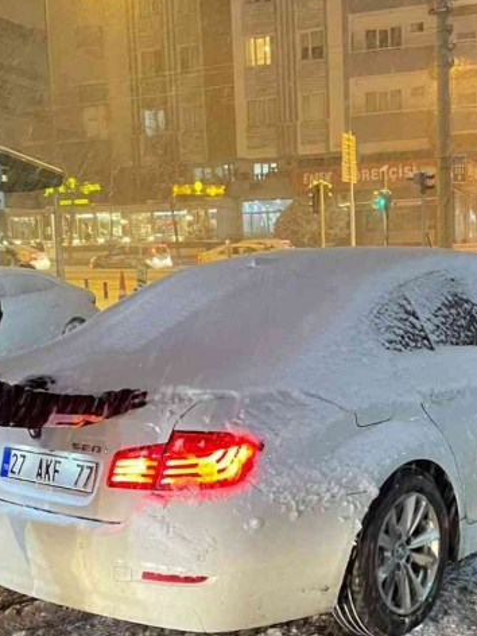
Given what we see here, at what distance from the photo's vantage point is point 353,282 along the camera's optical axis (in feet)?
14.4

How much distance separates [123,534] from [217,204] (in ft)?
189

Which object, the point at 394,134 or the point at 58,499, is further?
the point at 394,134

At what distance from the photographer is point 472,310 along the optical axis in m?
4.70

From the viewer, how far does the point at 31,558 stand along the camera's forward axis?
358cm

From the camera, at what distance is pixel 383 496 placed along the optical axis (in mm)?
3691

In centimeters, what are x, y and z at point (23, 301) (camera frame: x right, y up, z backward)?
(-239, 18, -1087)

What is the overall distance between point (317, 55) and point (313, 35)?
4.11ft

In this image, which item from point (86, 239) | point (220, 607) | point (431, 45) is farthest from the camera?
point (86, 239)

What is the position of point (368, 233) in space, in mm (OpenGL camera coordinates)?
(7555, 4843, -56464)

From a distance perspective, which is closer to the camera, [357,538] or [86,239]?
[357,538]

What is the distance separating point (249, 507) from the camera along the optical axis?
10.8 feet

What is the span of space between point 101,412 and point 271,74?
58308 millimetres

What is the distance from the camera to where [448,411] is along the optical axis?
4.08 metres

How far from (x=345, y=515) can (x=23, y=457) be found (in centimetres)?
124

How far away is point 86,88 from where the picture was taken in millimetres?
67051

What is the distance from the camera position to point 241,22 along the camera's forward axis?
200 feet

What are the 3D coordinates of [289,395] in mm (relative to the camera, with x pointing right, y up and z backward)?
(187, -287, -3553)

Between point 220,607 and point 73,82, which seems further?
point 73,82

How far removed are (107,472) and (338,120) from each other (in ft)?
183

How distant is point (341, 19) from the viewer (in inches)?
2282

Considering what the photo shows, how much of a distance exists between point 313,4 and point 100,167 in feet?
58.4

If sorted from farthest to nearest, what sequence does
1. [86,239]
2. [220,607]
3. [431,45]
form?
[86,239]
[431,45]
[220,607]
